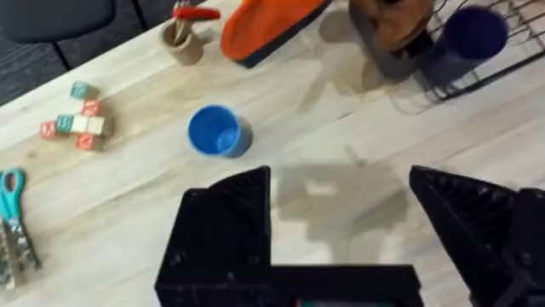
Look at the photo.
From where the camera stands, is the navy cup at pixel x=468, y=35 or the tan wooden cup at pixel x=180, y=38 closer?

navy cup

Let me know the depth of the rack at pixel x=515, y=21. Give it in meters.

0.505

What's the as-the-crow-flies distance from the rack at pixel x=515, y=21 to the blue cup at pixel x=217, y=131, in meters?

0.521

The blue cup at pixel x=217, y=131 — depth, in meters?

0.529

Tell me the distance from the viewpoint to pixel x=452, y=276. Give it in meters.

0.466

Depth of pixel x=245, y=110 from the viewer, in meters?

0.545

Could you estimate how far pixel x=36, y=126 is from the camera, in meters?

0.599

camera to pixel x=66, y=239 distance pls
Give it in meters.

0.553

